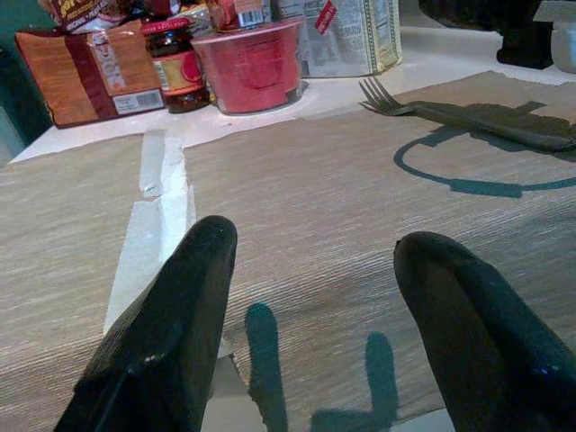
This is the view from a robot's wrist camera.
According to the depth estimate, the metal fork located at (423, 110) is 32.3 centimeters from the camera.
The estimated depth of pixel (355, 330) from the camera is 18.5 centimeters.
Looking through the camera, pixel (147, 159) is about 33.8 centimeters away.
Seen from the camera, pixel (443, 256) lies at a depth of 8.3 centimeters.
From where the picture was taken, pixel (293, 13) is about 48.6 centimeters away.
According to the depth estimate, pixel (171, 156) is 33.7 centimeters from the camera.
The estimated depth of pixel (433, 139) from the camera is 26.9 centimeters.
